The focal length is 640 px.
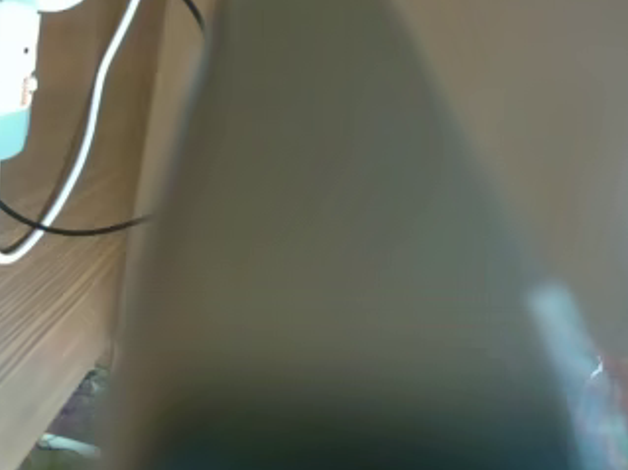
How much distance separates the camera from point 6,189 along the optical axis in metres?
0.463

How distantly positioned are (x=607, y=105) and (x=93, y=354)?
69.7 cm

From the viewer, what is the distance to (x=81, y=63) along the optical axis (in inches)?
21.48

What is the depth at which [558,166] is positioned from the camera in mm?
793

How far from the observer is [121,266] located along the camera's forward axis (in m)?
0.844

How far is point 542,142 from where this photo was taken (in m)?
0.785

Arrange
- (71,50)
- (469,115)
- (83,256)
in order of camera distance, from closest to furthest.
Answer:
(71,50), (83,256), (469,115)

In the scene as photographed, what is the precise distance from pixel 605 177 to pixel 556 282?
0.142 meters

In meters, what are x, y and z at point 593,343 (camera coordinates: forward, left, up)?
(0.870, -0.364, -0.142)

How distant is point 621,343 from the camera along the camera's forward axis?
0.868m

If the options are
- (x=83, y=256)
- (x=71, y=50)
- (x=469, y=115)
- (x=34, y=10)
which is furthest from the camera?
(x=469, y=115)

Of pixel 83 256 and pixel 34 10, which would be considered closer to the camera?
pixel 34 10

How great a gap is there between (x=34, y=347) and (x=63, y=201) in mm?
150

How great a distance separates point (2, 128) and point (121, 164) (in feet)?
1.116

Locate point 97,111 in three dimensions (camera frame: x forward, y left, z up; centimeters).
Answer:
(60.4, 21.1, 12.1)

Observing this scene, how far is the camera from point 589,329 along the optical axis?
0.863 m

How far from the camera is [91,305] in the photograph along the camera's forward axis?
0.757 meters

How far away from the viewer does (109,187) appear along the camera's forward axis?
2.310ft

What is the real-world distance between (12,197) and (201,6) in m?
0.381

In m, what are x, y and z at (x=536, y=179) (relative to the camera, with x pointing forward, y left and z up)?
(0.799, -0.266, 0.067)

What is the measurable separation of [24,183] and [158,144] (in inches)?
13.43

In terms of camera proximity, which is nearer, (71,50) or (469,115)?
(71,50)
